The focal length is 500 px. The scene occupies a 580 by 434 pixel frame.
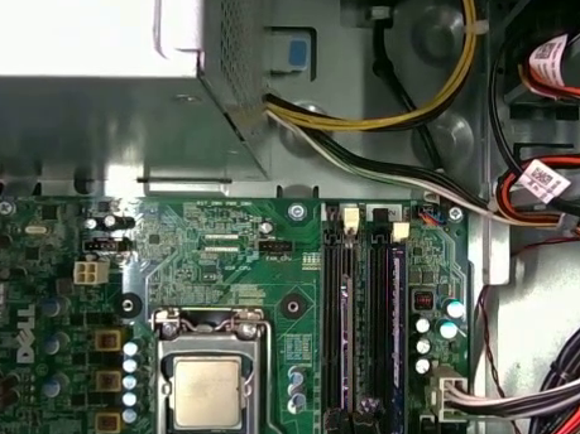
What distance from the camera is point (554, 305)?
0.24 m

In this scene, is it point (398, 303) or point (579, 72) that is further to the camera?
point (398, 303)

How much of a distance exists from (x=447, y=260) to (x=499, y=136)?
0.235 ft

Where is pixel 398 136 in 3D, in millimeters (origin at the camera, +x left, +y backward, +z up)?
(-52, -237, 38)

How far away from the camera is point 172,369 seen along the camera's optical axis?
22.4cm

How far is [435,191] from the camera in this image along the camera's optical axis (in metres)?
0.22

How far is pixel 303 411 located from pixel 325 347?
0.105 feet

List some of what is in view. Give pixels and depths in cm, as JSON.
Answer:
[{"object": "green board", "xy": [221, 256], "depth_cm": 23.0}, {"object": "processor socket", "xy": [211, 390], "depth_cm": 22.1}, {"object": "metal box", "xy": [68, 1], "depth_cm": 9.1}]

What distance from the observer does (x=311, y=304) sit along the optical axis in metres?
0.23

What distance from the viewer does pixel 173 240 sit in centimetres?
23.2

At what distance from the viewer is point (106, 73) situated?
9.1 centimetres

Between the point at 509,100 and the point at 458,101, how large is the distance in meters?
0.02

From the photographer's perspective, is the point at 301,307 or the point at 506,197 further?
the point at 301,307

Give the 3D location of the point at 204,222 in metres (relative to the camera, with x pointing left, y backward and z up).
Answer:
(0.039, -0.232, -0.003)

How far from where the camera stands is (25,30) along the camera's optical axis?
92mm

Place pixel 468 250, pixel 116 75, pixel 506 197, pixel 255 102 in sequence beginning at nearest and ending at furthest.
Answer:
pixel 116 75, pixel 255 102, pixel 506 197, pixel 468 250

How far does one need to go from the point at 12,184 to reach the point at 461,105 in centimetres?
21.6

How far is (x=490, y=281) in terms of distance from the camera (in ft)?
0.75
